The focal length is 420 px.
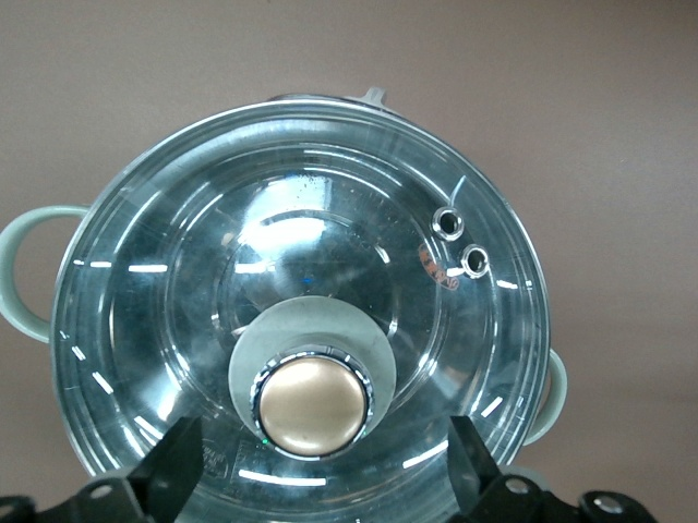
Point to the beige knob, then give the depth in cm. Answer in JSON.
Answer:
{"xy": [313, 406], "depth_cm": 15.1}

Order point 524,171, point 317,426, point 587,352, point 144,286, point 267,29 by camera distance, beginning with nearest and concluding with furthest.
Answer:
point 317,426
point 144,286
point 267,29
point 524,171
point 587,352

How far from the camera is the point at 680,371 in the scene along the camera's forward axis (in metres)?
0.40

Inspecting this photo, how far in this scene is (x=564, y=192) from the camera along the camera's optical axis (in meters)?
0.36

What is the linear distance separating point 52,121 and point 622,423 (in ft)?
1.80

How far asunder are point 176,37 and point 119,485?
1.011 ft

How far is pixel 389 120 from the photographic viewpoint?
20.3cm

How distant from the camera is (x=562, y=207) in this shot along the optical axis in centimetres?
36.3

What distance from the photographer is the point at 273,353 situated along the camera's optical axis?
6.34 inches

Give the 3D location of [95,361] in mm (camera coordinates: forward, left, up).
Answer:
(212, 130, -48)

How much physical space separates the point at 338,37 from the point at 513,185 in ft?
0.60

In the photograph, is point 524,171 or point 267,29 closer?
point 267,29

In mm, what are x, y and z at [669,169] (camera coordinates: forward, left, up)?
(370, -280, 86)

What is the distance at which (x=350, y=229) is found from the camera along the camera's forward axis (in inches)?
10.97

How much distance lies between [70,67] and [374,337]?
0.30 m

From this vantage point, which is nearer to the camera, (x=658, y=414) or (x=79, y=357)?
(x=79, y=357)

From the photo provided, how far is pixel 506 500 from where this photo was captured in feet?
0.32

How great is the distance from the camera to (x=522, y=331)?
0.23m
